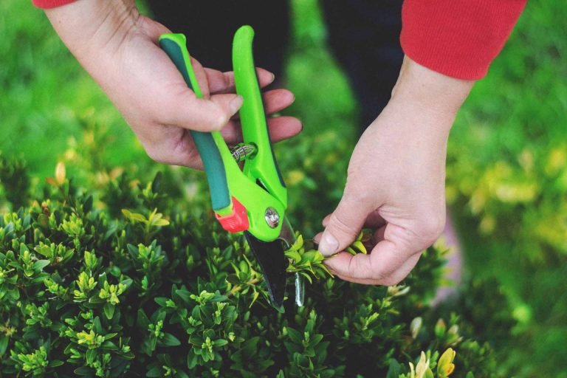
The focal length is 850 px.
How far into the scene is the shear locking latch, counting from the camera in mm? No need to be exact. 546 mm
Give me the direct distance from the metal shear blade located at (273,260) to the teal rubber grip located at (199,136). In mm, please. No need to be exact. 97 mm
For the log: distance between the shear locking latch located at (235,218) and the surface at (277,222) in mm? No need to be exact. 45 mm
Which of these two is further from the camera: the pruning shears, the surface at (474,66)? The pruning shears
